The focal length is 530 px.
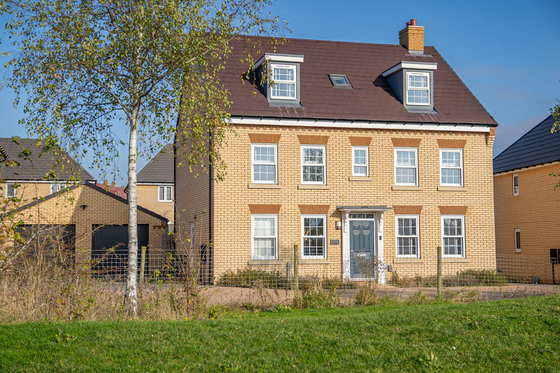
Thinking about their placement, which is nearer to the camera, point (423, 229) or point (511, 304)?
point (511, 304)

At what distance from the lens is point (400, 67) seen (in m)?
21.4

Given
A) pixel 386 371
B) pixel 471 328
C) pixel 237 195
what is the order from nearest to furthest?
pixel 386 371 < pixel 471 328 < pixel 237 195

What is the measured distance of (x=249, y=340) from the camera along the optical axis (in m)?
7.86

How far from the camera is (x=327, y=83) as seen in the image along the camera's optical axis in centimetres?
2172

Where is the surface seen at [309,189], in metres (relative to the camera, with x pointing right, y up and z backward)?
(1.11, -0.10, -19.69)

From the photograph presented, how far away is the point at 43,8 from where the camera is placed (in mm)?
9727

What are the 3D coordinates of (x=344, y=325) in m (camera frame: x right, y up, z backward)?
(1.08, -2.35, -8.91)

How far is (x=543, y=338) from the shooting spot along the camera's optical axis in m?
8.50

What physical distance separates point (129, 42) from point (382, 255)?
13059 mm

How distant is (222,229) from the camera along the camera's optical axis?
1872cm

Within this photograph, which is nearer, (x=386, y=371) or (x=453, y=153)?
(x=386, y=371)

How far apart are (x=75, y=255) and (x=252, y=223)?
894cm

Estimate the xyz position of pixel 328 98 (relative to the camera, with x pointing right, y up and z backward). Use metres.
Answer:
(1.92, 3.48, -20.81)

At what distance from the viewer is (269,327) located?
8625 mm

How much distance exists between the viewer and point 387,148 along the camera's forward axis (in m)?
20.5

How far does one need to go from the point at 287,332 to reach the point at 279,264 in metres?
10.6

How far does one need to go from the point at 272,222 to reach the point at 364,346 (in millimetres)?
11830

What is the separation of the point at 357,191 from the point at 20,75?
1310cm

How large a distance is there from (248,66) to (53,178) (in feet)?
41.5

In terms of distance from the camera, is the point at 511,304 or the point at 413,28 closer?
the point at 511,304

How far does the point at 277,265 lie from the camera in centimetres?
1891

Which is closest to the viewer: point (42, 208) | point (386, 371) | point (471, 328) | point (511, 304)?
point (386, 371)
